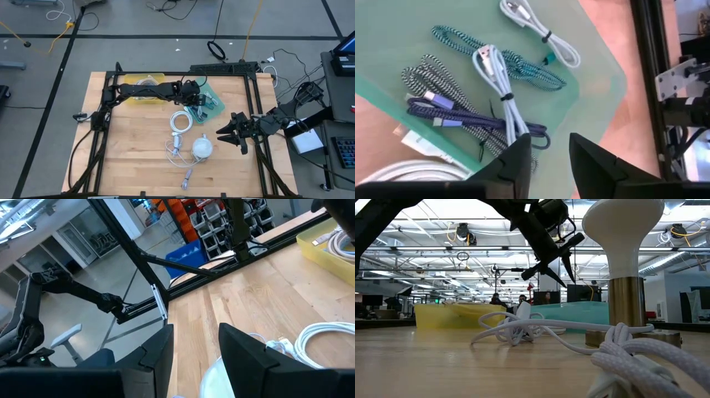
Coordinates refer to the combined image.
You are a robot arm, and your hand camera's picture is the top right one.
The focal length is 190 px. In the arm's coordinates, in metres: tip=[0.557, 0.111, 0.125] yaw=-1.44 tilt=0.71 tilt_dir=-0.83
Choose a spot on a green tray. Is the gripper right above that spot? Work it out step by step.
Green tray: pixel (399, 33)
Going straight down, the gripper lands at: (485, 128)
Error right in the picture ~ -0.072 m
Error up in the picture ~ 0.084 m
Picture right, in the arm's axes = (cos(yaw), sin(yaw)) = (cos(-1.44), sin(-1.44)) = (0.130, -0.991)
Picture up, in the arm's axes = (-sin(yaw), cos(yaw)) = (0.991, 0.130)
Move = error right * picture right + error up * picture up = -0.072 * (0.130, -0.991) + 0.084 * (0.991, 0.130) = (0.074, 0.082) m
Goal = tip + move = (0.557, 0.111) + (0.074, 0.082) = (0.631, 0.193) m
Length of the move = sqrt(0.074**2 + 0.082**2) = 0.110 m
Lined up (within 0.02 m)? 0.110 >= 0.02, so no
